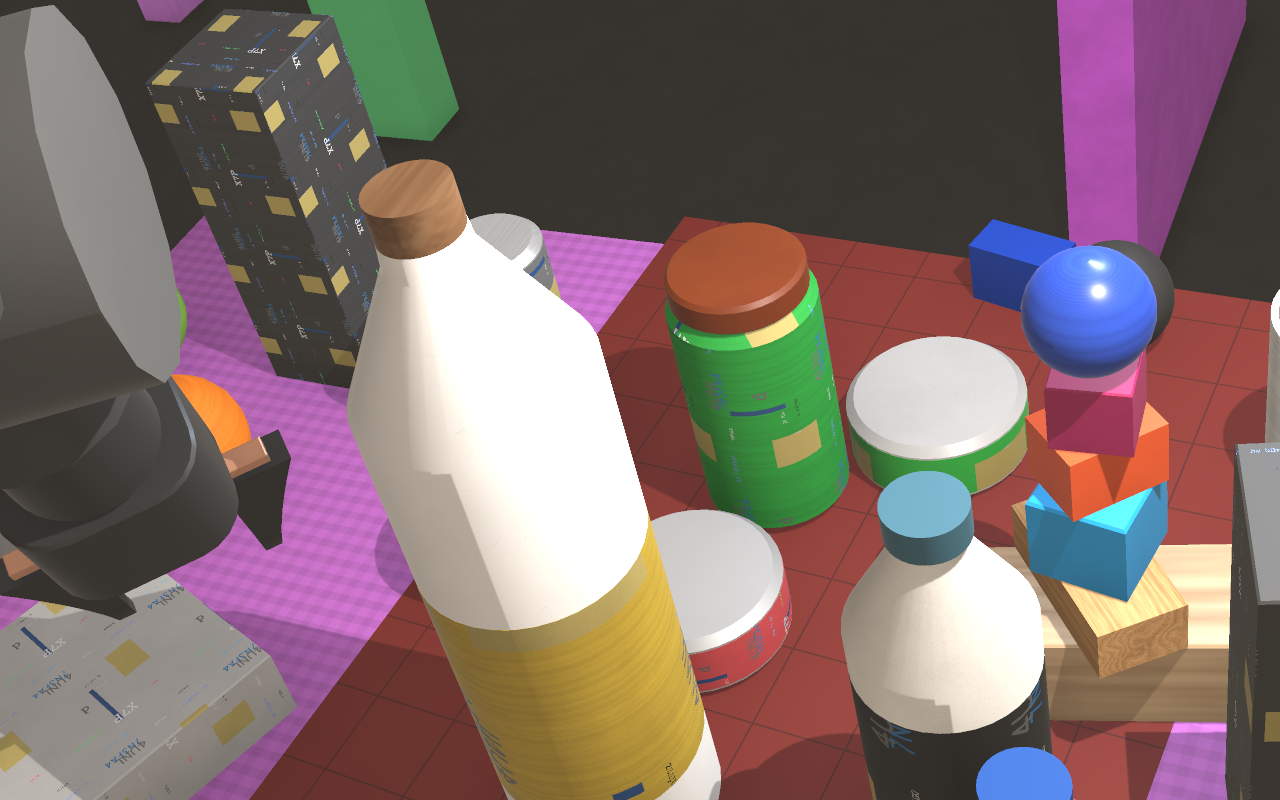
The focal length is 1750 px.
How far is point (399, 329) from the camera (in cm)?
54.7
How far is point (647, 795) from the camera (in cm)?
67.7
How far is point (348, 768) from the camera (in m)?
0.775
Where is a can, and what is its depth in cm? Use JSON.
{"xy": [939, 412], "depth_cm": 81.5}
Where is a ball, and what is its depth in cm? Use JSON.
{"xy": [1088, 312], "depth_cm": 58.4}
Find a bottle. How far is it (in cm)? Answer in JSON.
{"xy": [521, 510], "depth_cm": 56.8}
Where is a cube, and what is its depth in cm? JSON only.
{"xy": [1096, 411], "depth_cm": 61.4}
